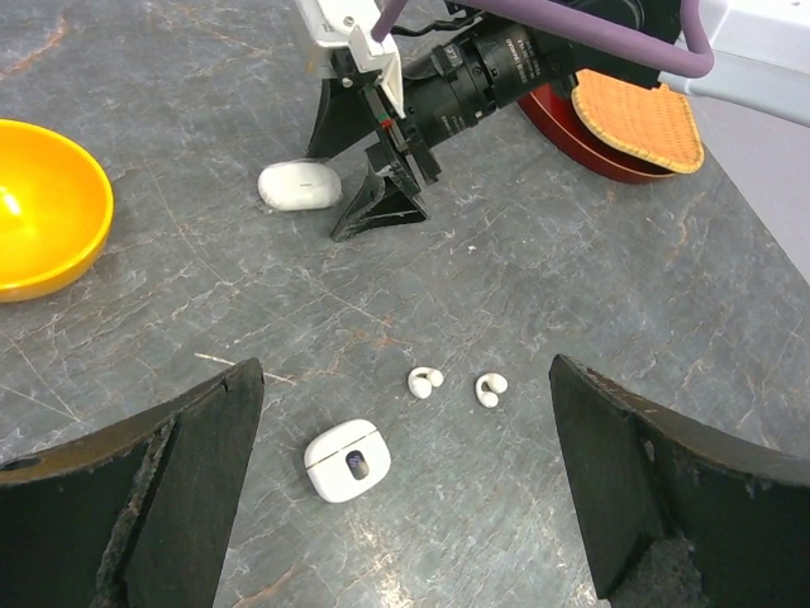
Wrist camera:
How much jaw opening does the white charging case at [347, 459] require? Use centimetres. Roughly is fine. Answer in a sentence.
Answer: For the white charging case at [347, 459], the width is 5 centimetres.
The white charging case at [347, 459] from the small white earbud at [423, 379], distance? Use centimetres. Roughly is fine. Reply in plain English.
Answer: Straight-line distance, the white charging case at [347, 459] to the small white earbud at [423, 379]: 9 centimetres.
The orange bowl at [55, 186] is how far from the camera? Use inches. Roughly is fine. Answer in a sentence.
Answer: The orange bowl at [55, 186] appears at a camera distance of 12 inches.
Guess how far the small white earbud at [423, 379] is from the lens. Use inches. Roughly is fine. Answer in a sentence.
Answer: The small white earbud at [423, 379] has a depth from the camera of 15 inches.
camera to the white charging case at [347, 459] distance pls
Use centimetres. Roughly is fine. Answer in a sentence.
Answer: The range from the camera to the white charging case at [347, 459] is 32 centimetres.
